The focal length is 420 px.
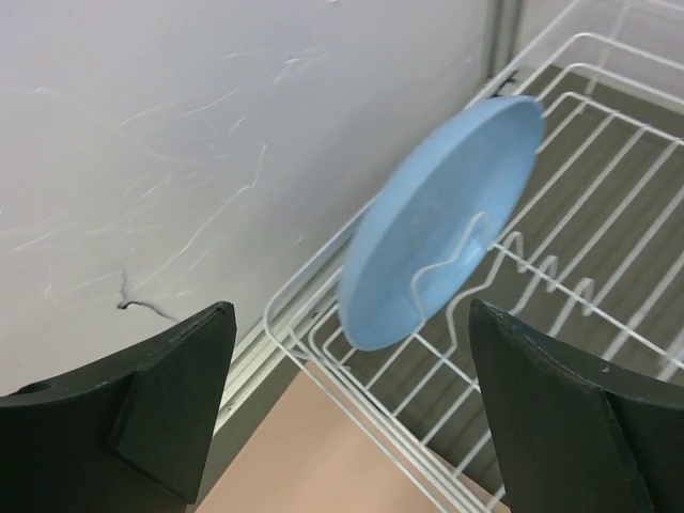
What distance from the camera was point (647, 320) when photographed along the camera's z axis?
33.0 centimetres

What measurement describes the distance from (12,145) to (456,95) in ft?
1.431

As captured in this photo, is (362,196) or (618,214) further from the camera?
(362,196)

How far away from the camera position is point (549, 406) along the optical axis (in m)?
0.086

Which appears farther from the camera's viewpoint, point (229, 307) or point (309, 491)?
point (309, 491)

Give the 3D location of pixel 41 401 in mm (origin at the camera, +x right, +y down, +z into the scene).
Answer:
(-45, 21, 61)

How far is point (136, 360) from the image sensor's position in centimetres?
9.1

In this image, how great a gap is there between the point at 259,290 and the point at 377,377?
0.505ft

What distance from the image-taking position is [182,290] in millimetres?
350

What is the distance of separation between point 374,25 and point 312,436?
0.338 metres

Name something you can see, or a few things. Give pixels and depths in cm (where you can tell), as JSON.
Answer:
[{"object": "white wire dish rack", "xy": [599, 267]}, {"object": "small round blue plastic plate", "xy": [438, 224], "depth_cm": 30.8}]

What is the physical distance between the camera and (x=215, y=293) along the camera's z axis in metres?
0.382

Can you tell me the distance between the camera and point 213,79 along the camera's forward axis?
262 millimetres

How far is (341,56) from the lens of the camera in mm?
329

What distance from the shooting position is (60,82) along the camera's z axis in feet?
0.671

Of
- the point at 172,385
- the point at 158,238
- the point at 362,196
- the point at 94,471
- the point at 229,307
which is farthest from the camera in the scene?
the point at 362,196

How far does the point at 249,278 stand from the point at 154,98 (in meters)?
0.199

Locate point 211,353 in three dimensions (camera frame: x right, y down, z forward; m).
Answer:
(-0.040, 0.028, 0.123)
